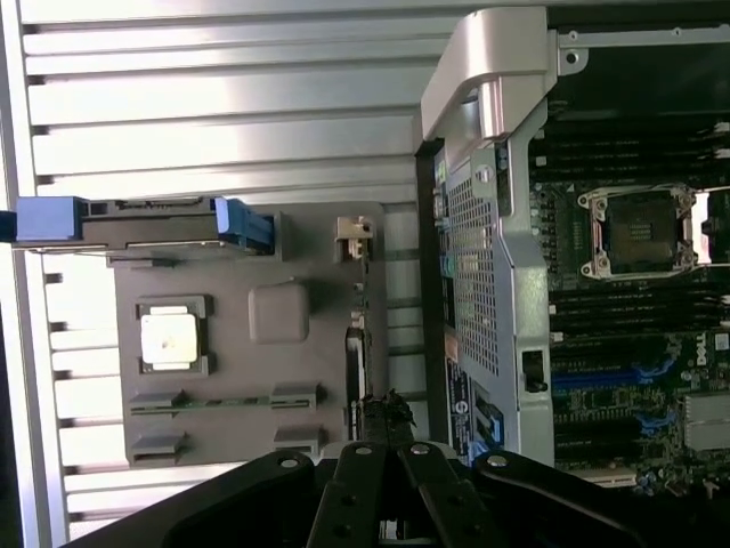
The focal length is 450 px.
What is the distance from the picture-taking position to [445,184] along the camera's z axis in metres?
0.33

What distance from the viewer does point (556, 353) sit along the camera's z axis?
36.0cm

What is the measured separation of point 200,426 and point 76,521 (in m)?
0.13

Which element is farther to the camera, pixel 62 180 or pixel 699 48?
pixel 62 180

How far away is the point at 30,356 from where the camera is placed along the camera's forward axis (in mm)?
363

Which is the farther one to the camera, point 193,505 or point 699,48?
point 699,48

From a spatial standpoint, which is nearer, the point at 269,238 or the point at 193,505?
the point at 193,505

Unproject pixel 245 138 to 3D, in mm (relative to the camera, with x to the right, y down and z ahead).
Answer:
(-97, -115, 366)

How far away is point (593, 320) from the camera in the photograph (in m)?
0.36

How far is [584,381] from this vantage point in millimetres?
360

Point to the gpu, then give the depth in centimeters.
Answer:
(356, 355), 29.5 centimeters

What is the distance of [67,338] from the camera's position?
0.36m

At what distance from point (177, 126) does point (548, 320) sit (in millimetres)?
319

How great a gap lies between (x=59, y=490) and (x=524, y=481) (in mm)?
417

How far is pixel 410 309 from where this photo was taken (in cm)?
37.6

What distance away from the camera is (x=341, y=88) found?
1.202ft

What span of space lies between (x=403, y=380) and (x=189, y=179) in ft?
0.79

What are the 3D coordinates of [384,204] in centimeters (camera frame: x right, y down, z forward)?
(1.7, -6.2, 37.3)
